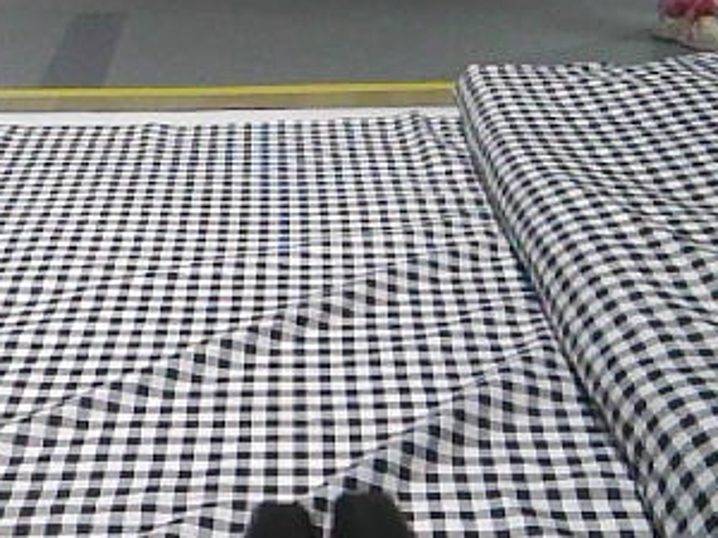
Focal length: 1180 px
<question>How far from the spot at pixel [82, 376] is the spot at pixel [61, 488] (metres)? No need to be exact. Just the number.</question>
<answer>0.15</answer>
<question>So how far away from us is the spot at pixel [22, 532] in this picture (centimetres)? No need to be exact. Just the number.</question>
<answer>79</answer>
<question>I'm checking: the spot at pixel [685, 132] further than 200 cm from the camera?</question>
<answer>no</answer>
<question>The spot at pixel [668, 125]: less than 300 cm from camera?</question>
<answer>yes</answer>
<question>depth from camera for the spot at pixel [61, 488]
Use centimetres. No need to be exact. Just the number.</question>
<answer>83</answer>
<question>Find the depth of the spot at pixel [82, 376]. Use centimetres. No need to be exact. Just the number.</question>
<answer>96</answer>
